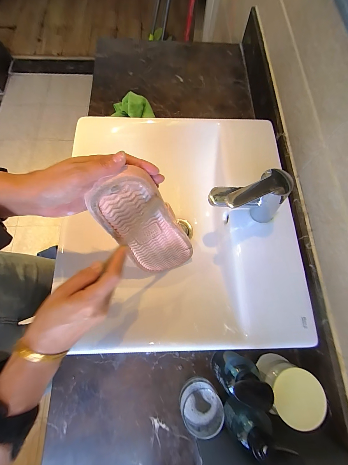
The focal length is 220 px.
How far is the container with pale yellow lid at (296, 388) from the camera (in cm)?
38.5
